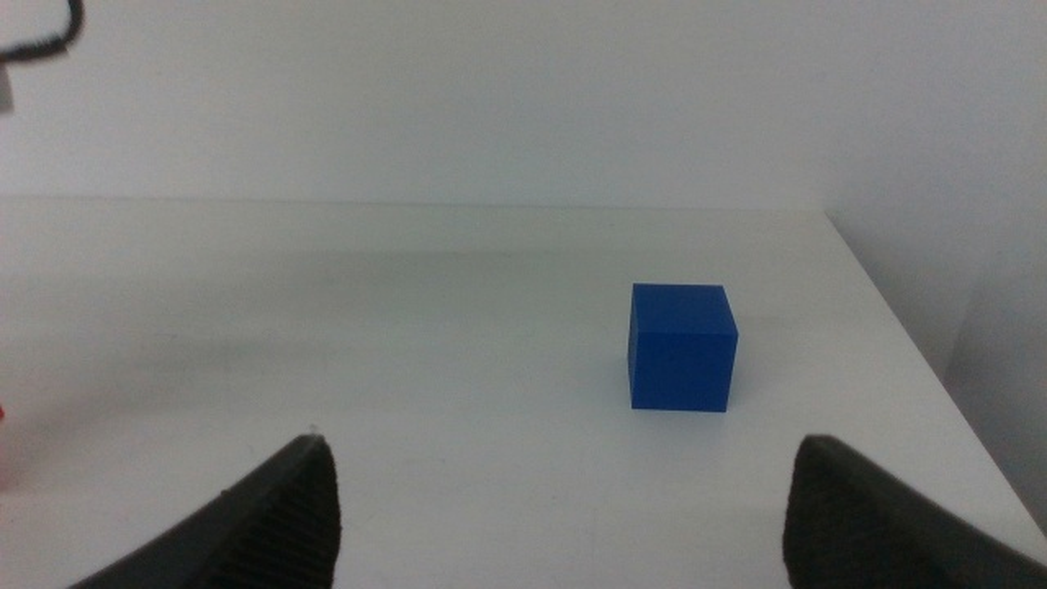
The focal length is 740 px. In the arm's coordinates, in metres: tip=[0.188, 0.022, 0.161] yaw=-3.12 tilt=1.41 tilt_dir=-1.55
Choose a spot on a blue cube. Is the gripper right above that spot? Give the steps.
Blue cube: pixel (681, 319)
Spot straight below the gripper: below the image
Gap right in the image ≈ 0.074 m
Gap up in the image ≈ 0.229 m
Image right, in the arm's axes = (cos(yaw), sin(yaw)) = (cos(-3.12), sin(-3.12)) = (-1.000, -0.022)
Image up, in the arm's axes = (-sin(yaw), cos(yaw)) = (0.022, -1.000)
Move = gap right × image right + gap up × image up = 0.074 × (-1.000, -0.022) + 0.229 × (0.022, -1.000) = (-0.069, -0.231) m
Target = tip + move = (0.188, 0.022) + (-0.069, -0.231) = (0.119, -0.209) m
Distance to move = √((-0.069)² + (-0.231)²) = 0.241 m
Lined up (within 0.02 m)? 0.241 ≥ 0.02, so no
